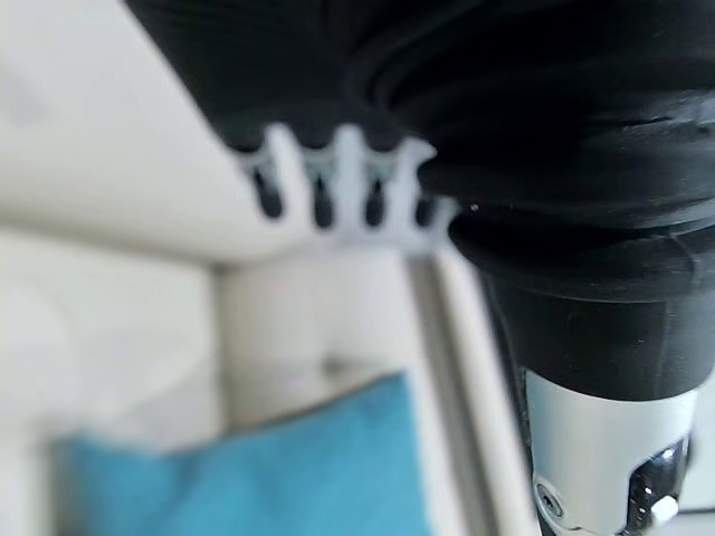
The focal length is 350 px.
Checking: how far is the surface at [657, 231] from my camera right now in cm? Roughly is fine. 7 cm.
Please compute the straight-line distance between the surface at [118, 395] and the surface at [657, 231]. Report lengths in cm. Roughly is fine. 60 cm.
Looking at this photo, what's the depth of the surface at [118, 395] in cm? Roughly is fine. 48 cm.
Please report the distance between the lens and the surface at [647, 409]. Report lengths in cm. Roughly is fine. 10 cm.
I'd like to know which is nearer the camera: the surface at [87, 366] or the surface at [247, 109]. The surface at [247, 109].
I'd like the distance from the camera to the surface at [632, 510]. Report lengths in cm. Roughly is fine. 12 cm.
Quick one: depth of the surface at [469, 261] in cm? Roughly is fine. 10 cm.
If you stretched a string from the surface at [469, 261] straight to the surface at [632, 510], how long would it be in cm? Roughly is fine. 11 cm.
